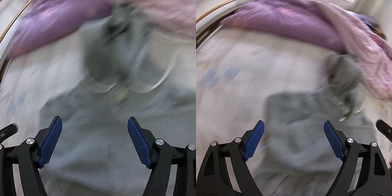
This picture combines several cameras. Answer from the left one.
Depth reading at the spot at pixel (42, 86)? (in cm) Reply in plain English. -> The spot at pixel (42, 86) sits about 45.3 cm away.
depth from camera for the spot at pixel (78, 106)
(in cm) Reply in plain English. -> Maybe 34.7 cm.
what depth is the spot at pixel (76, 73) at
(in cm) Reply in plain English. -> It's about 39.2 cm away.
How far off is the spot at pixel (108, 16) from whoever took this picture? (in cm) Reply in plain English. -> Depth: 38.8 cm.
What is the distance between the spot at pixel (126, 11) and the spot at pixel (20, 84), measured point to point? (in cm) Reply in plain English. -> Best guess: 62.1 cm.
